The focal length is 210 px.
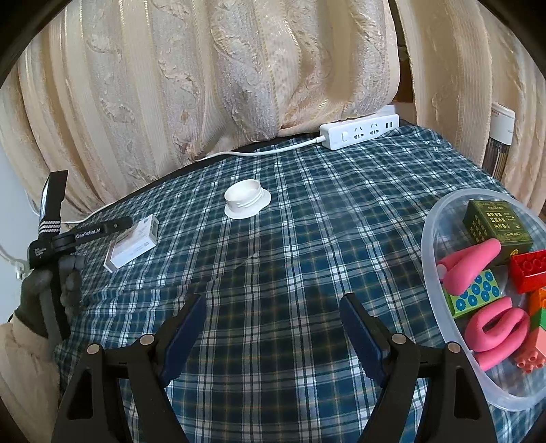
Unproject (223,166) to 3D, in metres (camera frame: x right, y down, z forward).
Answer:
(-0.102, -0.147, 0.396)

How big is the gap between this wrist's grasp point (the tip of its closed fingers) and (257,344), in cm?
4.6

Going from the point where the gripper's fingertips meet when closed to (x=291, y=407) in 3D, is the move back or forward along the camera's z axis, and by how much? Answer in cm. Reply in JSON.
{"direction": "back", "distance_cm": 2.4}

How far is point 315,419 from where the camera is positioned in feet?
0.31

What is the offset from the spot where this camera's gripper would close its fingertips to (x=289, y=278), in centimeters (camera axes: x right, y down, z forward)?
(1.1, -0.3, 4.9)

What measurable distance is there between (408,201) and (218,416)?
276 millimetres

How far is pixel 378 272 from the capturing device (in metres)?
0.16

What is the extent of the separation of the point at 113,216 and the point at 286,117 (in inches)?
18.45

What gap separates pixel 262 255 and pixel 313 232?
0.06 metres

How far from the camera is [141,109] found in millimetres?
332

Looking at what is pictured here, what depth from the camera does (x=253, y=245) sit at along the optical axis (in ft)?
0.72

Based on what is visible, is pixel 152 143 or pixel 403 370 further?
pixel 152 143

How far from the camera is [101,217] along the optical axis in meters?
0.44

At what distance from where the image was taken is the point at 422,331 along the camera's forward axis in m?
0.11

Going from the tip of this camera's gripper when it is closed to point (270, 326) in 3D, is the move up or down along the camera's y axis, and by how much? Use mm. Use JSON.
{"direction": "down", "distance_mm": 30}

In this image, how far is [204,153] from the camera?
17.22 inches

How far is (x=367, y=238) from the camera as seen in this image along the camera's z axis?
18.6cm

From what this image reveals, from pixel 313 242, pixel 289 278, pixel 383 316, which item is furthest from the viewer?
pixel 313 242

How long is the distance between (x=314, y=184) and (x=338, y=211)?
2.55 inches

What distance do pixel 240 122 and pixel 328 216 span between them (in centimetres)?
28.2

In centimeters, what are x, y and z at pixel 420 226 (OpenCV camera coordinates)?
(14.8, -1.4, 17.7)

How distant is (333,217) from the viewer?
0.713ft

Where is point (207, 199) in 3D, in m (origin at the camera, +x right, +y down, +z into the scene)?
(-0.107, -0.065, 0.318)

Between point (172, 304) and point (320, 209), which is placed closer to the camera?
point (172, 304)

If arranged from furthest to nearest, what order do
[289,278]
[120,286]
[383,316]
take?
[120,286] → [289,278] → [383,316]

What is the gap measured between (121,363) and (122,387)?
15.2cm
